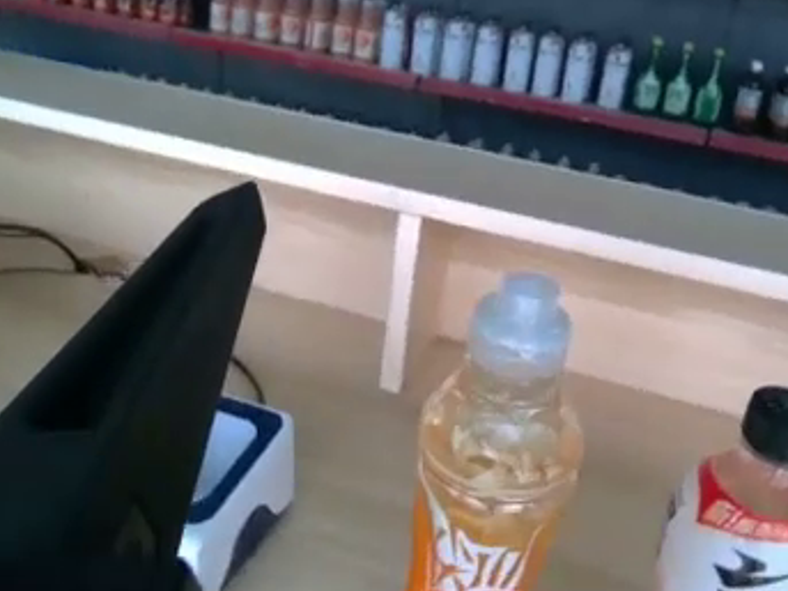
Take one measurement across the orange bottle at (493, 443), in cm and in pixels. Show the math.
Actual span: about 6.4 cm
Edge pixels: (420, 438), (583, 450)
Apparent span = sqrt((583 - 420)^2 + (450 - 438)^2) = 163 px
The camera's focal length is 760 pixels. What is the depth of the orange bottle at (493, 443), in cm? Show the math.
Distance = focal length * actual span / apparent span = 760 * 6.4 / 163 = 29.8 cm
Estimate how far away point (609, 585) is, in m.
0.46
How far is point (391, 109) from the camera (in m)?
2.28
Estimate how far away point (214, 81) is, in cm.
239.6
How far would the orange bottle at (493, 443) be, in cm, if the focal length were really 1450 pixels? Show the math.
Distance = focal length * actual span / apparent span = 1450 * 6.4 / 163 = 56.9 cm
